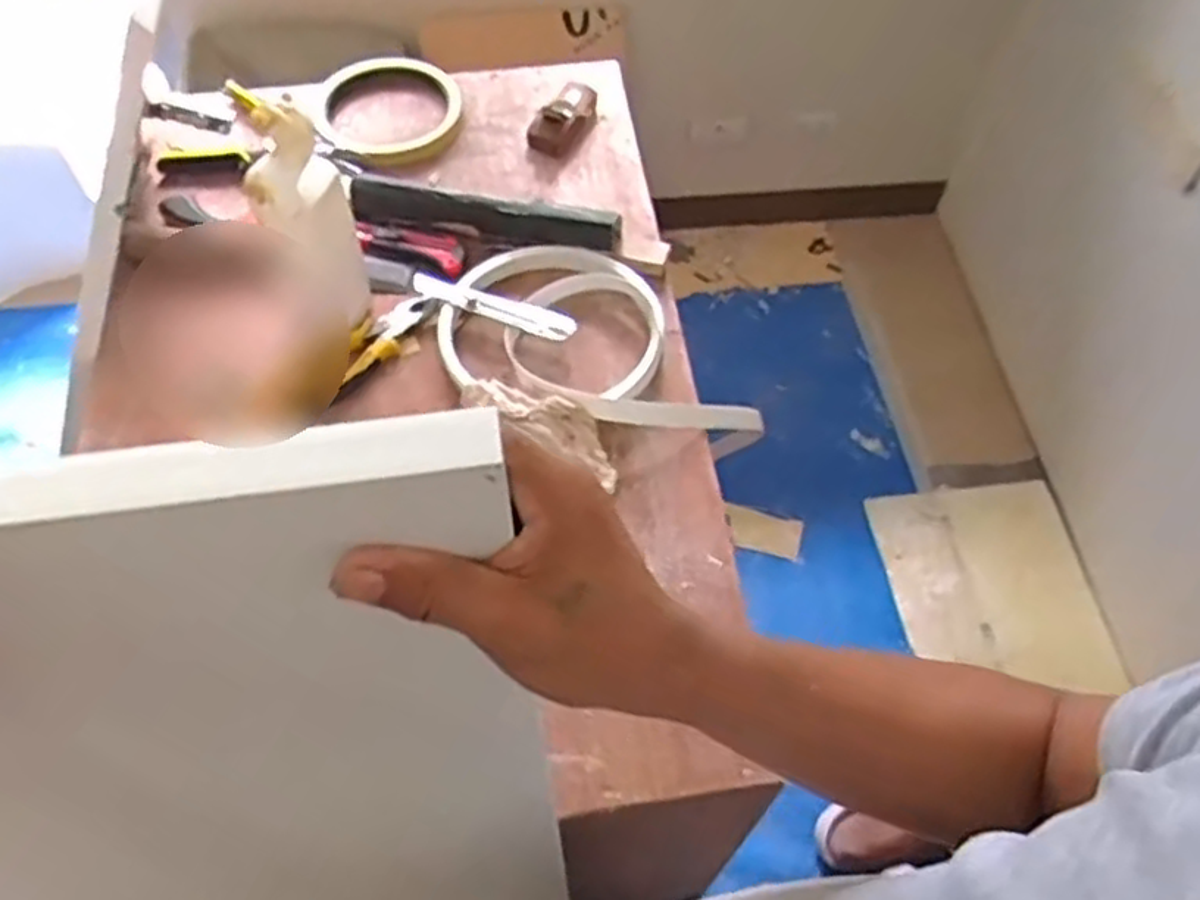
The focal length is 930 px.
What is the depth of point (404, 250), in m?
1.023
